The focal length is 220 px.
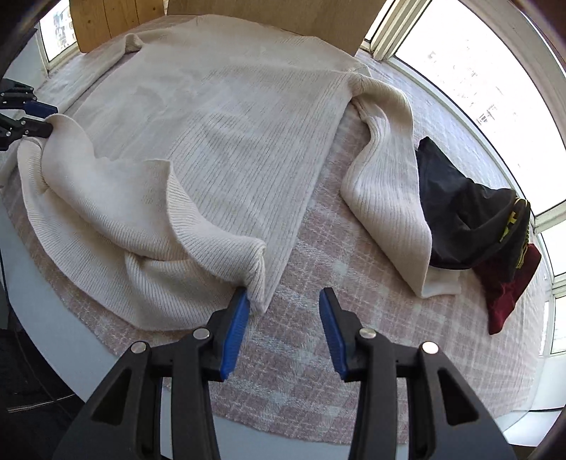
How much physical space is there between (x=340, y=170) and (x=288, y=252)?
0.329ft

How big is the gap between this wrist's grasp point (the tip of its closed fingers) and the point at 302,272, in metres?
0.038

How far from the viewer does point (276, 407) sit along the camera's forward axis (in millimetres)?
126

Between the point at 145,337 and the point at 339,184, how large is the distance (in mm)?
207

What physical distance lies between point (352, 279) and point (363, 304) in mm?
23

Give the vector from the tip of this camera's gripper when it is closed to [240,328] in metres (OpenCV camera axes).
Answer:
(-0.022, 0.008, -0.033)

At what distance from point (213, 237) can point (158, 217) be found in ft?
0.152

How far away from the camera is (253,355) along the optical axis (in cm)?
13.7

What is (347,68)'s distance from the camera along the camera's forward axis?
270 millimetres

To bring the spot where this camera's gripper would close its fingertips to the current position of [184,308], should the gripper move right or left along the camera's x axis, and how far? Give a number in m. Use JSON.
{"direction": "left", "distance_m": 0.065}

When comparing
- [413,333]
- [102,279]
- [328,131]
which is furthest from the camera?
[328,131]

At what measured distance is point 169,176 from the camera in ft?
0.473

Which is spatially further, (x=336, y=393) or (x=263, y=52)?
(x=263, y=52)

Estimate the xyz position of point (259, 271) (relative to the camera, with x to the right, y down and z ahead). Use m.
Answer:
(-0.014, 0.020, 0.121)

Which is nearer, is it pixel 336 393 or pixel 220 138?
pixel 336 393

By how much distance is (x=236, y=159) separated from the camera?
0.180m

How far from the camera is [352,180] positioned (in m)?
0.194

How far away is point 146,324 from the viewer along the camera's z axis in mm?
120

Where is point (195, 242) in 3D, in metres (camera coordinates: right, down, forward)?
(-0.053, 0.004, 0.123)

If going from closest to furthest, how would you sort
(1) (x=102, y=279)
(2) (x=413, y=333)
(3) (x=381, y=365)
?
(3) (x=381, y=365) < (1) (x=102, y=279) < (2) (x=413, y=333)

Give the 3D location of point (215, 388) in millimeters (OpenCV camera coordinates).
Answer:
(-49, 109, 122)

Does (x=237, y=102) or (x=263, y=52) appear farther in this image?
(x=263, y=52)

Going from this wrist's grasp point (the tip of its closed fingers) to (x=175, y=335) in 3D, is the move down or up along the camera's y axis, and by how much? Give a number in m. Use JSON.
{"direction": "down", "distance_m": 0.032}

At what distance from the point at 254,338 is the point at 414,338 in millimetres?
151

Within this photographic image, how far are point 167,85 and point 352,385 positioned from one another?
37.3 centimetres

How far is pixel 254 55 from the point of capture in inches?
9.70

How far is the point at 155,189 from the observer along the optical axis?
5.53 inches
